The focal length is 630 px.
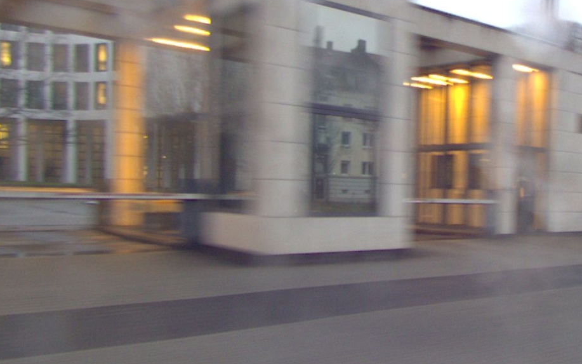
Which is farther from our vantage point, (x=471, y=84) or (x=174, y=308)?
(x=471, y=84)

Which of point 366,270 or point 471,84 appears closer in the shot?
point 366,270

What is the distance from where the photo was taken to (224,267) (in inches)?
393

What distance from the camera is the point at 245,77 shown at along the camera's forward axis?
10.9 meters

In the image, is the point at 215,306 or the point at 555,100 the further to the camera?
the point at 555,100

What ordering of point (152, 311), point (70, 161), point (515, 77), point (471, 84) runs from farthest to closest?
point (70, 161) > point (471, 84) > point (515, 77) > point (152, 311)

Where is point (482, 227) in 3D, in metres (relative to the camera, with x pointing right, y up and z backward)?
(5.34, -1.22, -16.99)

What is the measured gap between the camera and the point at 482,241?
14.9 metres

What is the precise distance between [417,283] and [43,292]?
4.62 m

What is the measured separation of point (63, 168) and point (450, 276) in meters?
71.2

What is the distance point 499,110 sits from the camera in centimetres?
1688

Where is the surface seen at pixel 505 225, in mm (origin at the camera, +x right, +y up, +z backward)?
(5953, -1162, -16835)

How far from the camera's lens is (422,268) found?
401 inches

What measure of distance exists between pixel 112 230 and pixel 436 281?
939 centimetres

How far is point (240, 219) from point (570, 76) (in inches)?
480

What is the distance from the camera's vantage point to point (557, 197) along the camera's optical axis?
17970 millimetres

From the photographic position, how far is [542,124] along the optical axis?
18426 millimetres

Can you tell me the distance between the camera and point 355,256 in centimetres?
1128

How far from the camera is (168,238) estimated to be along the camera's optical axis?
13.2 meters

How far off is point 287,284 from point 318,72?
3.98m

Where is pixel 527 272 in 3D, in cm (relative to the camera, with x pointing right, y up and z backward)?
(391, -144, -995)

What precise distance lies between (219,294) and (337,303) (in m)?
1.45

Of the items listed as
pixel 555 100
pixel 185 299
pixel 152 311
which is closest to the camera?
pixel 152 311
